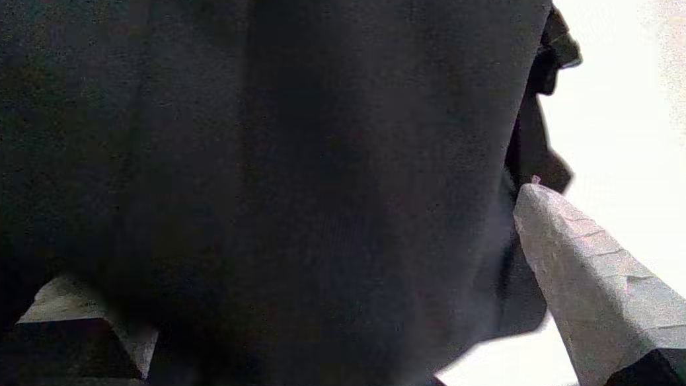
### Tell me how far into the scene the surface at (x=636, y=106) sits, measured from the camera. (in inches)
12.0 in

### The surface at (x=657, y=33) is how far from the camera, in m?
0.306 m

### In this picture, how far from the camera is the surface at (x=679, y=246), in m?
0.321 m

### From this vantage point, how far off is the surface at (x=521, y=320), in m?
0.174 m

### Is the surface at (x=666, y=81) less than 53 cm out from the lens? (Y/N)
Y

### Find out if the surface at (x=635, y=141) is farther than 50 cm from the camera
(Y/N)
N

